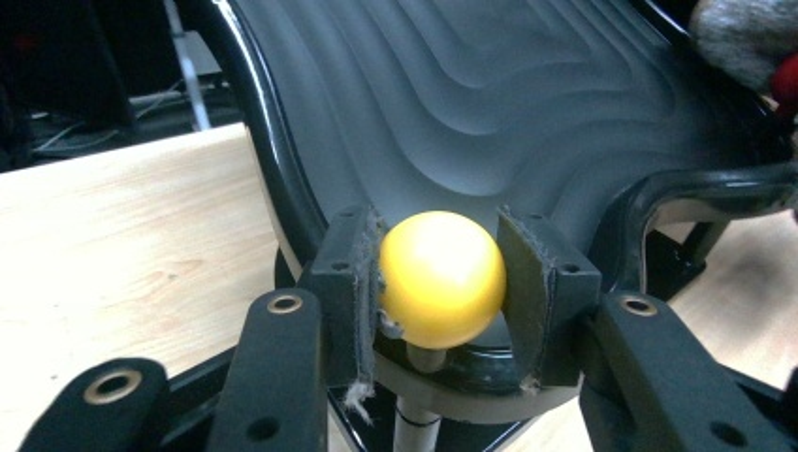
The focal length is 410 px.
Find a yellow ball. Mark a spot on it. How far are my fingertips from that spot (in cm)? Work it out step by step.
Where the fingertips would meet: at (434, 253), depth ≈ 11.4 cm
Yellow ball: at (439, 277), depth ≈ 8.6 cm
Ahead = object depth - fingertip depth = 8.6 - 11.4 = -2.8 cm
Right of the fingertips ≈ -0.1 cm
Down from the fingertips ≈ 0.3 cm
Distance = sqrt(ahead^2 + right^2 + down^2) = sqrt((-2.8)^2 + (-0.1)^2 + 0.3^2) = 2.8 cm
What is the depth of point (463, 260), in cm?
8.9
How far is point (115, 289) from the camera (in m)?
0.26
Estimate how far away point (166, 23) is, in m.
1.38
